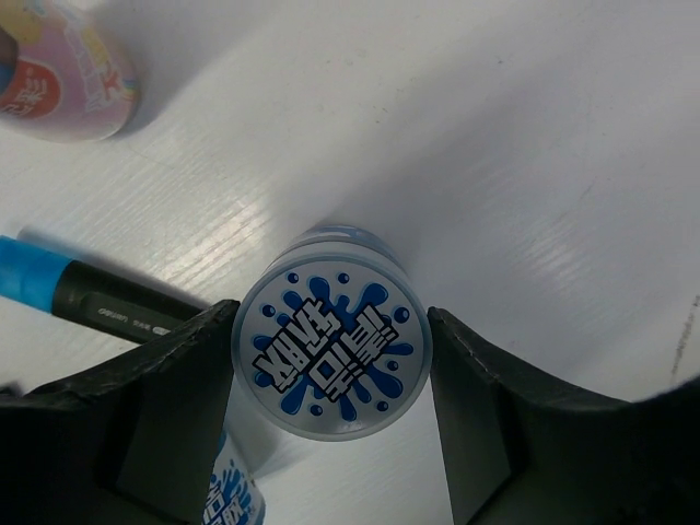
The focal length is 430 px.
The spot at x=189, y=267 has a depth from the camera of 8 in.
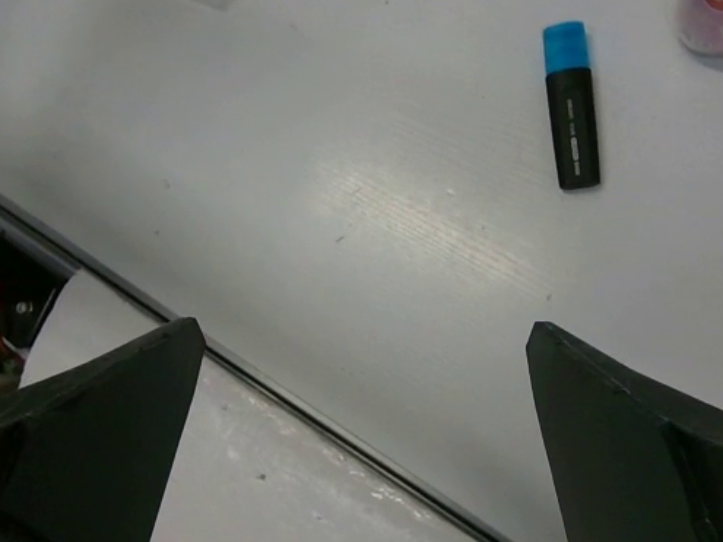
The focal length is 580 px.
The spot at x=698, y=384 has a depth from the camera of 12 in.
